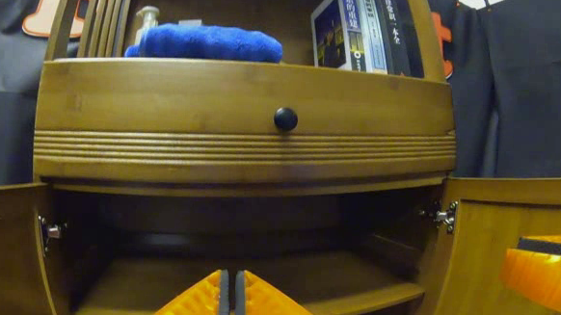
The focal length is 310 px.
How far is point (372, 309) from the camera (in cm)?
34.1
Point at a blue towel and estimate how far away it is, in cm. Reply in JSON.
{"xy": [170, 42], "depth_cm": 34.6}
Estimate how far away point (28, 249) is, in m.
0.25
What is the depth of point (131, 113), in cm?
29.7
